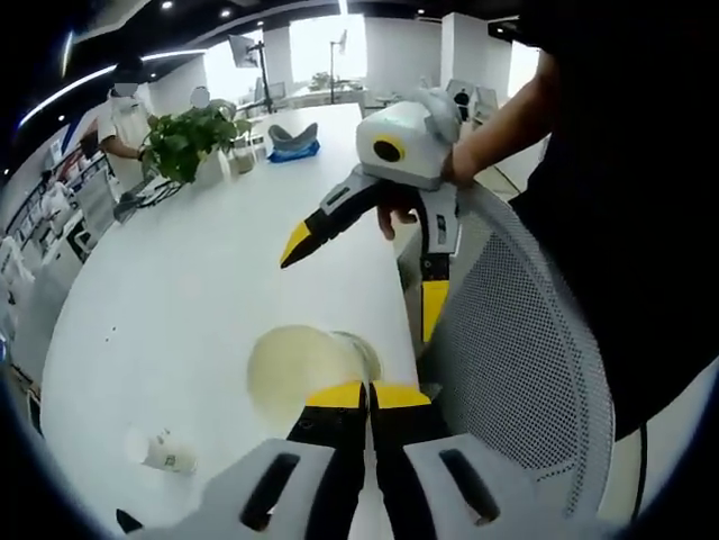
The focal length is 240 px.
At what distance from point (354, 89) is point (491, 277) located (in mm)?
3431

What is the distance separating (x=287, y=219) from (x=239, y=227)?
0.113 meters

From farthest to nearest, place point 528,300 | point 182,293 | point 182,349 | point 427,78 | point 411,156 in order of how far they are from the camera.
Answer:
point 427,78
point 182,293
point 182,349
point 528,300
point 411,156

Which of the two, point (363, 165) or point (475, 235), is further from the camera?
point (475, 235)

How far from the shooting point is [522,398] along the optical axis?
0.583 feet

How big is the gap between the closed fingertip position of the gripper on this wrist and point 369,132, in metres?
0.161

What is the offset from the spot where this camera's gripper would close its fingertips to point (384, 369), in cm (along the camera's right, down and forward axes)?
(2.7, 7.0, 14.2)

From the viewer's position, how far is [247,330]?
0.303 meters

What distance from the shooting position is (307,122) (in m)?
1.121

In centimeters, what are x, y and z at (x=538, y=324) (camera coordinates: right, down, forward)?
(17.0, 5.4, 18.2)

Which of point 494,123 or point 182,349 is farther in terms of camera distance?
point 182,349

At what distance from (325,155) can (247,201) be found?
315 mm

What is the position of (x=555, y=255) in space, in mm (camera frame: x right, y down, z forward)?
(179, -12, 169)

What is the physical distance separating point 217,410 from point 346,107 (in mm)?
1786

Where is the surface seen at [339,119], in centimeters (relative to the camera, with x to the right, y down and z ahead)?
(-13.4, -80.4, 109.9)

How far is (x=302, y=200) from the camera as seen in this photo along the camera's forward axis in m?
0.523

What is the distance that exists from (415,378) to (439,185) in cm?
21.4

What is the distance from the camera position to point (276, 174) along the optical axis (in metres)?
0.638

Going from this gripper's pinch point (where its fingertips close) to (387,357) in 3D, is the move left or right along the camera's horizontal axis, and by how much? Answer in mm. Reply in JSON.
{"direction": "right", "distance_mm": 30}

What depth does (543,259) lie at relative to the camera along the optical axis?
180 millimetres

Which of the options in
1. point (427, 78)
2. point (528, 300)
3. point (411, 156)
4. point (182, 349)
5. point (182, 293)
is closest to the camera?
point (411, 156)

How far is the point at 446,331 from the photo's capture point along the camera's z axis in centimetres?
32.8

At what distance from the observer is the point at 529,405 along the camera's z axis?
0.546 feet

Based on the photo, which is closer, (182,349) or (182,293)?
(182,349)

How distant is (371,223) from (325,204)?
23.0 centimetres

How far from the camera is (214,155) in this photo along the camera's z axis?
2.008 ft

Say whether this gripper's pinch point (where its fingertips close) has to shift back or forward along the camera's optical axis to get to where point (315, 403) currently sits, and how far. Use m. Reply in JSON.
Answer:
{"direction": "back", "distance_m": 0.045}
